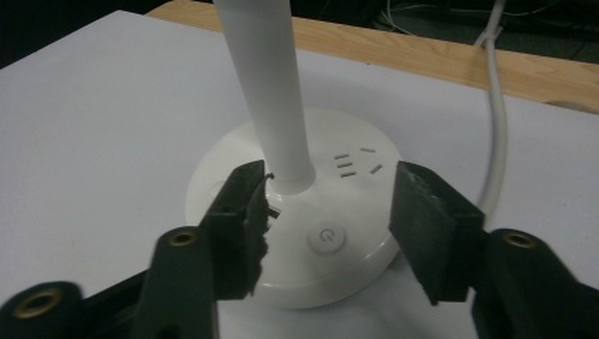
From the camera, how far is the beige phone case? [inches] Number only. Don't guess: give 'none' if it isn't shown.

none

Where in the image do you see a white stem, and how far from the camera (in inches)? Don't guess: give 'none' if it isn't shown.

273,85, 4.3 inches

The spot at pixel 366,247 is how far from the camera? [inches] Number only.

5.1

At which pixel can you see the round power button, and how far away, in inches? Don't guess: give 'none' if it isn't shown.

325,236, 5.3 inches

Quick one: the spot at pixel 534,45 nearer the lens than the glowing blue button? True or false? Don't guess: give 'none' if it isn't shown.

none

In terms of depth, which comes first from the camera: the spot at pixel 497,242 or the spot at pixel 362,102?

spot at pixel 497,242

